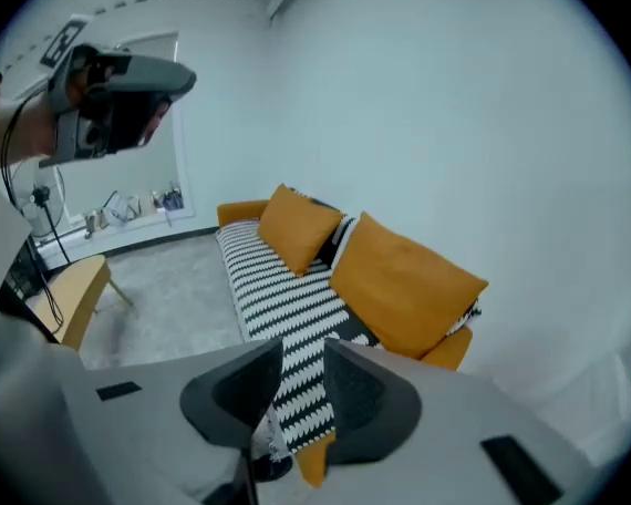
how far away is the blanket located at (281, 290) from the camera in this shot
About 0.760 m
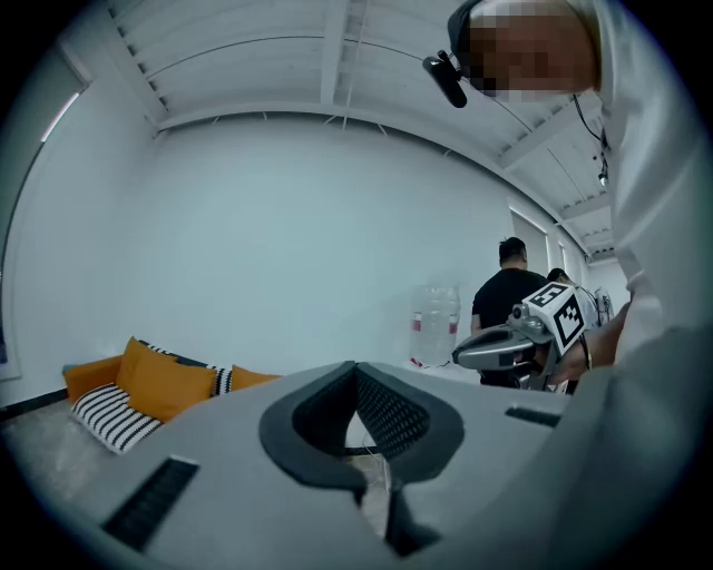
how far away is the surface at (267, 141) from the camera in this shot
About 1.112 m
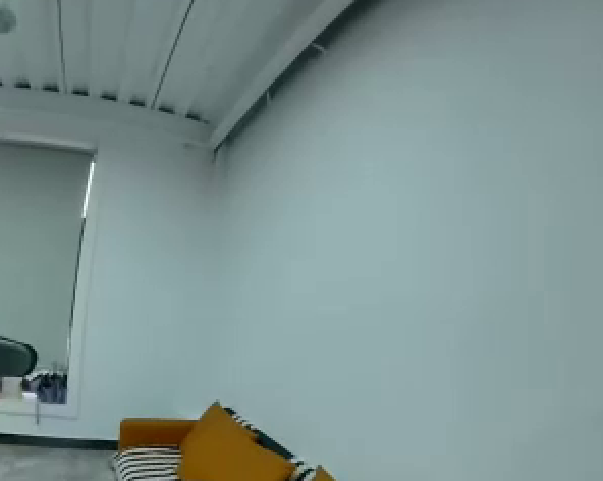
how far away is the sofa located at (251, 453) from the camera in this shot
About 1.105 m
